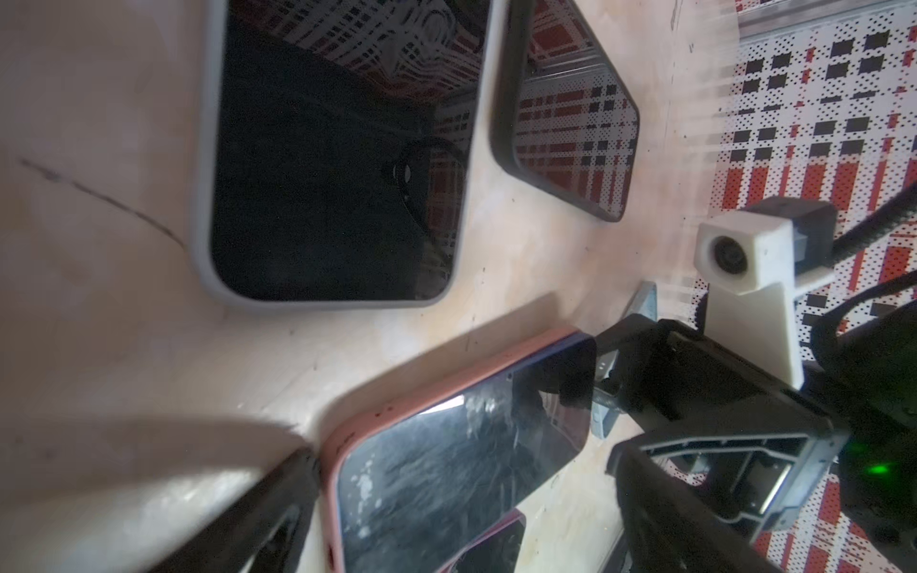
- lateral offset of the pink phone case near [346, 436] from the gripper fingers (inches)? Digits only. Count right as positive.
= -1.4
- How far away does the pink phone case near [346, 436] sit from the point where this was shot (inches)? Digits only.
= 3.9
